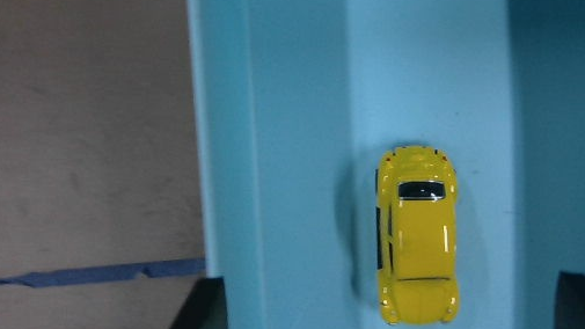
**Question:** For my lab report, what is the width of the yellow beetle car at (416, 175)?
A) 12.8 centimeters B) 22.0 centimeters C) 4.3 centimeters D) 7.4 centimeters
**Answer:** C)

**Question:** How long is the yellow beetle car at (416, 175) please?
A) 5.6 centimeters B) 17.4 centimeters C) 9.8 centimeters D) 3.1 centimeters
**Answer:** C)

